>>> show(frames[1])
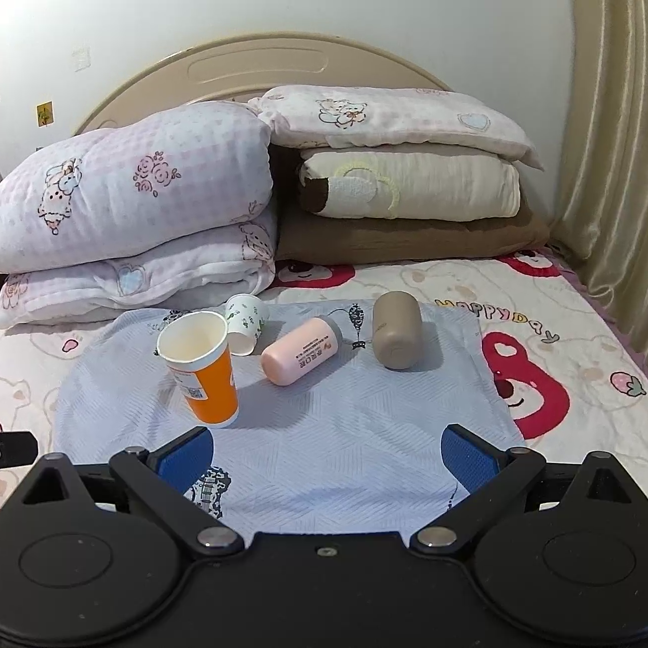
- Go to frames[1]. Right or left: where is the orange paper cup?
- Left.
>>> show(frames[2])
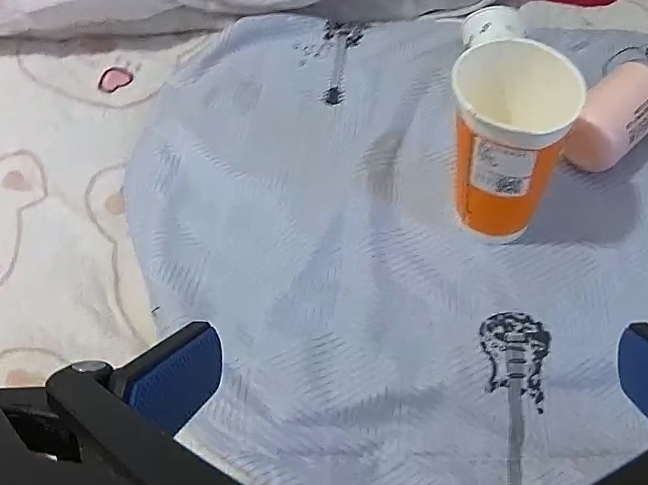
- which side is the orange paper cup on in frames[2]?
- Right.
